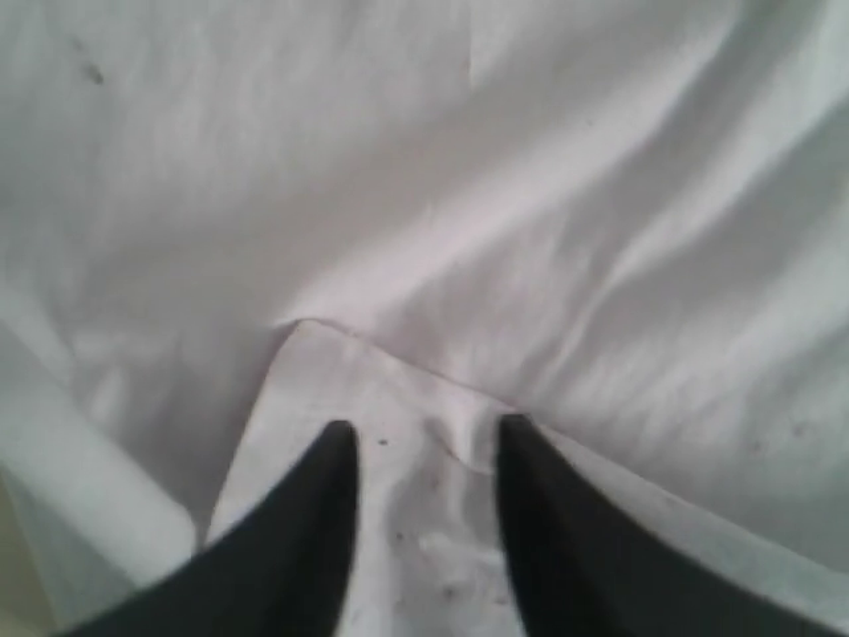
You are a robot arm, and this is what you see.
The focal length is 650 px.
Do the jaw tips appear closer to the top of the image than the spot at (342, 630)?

yes

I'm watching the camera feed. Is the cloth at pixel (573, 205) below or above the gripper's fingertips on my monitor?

above

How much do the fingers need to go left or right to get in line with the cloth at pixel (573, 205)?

right: 3.4 centimetres

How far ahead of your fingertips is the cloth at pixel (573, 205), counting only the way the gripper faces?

4.9 centimetres

